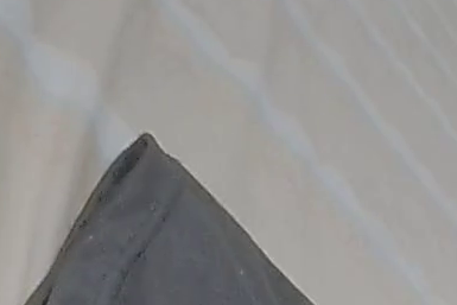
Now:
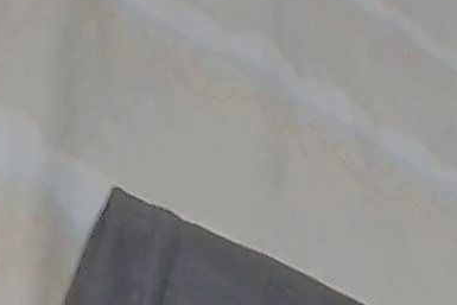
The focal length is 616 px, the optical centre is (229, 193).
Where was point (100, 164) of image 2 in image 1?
[126, 117]
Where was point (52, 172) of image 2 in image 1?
[97, 110]
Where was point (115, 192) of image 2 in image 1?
[145, 136]
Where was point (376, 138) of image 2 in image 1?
[318, 168]
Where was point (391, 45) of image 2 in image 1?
[346, 106]
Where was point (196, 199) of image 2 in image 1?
[187, 165]
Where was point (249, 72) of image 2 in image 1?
[242, 90]
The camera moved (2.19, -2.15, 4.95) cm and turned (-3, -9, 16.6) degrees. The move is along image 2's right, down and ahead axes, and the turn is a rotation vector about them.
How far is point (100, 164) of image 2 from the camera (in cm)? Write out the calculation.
Same point in image 1: (126, 117)
Lens distortion: small
Without the rotation = (126, 117) rotated by (3, 9, -16.6) degrees = (200, 104)
Shift in x = 200 - 100 = 100 px
Pixels from centre = 200 - 229 = -29 px
Depth = (focal length * move right - pixels from centre * move ahead) / shift = (616 * 2.19 - (-29) * 4.95) / 100 = (1349.04 - (-143.55)) / 100 = 1492.59 / 100 = 14.9 cm
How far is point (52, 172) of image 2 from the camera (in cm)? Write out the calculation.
Same point in image 1: (97, 110)
Lens distortion: small
Without the rotation = (97, 110) rotated by (3, 9, -16.6) degrees = (171, 107)
Shift in x = 171 - 52 = 119 px
Pixels from centre = 171 - 229 = -58 px
Depth = (focal length * move right - pixels from centre * move ahead) / shift = (616 * 2.19 - (-58) * 4.95) / 119 = (1349.04 - (-287.1)) / 119 = 1636.14 / 119 = 13.7 cm
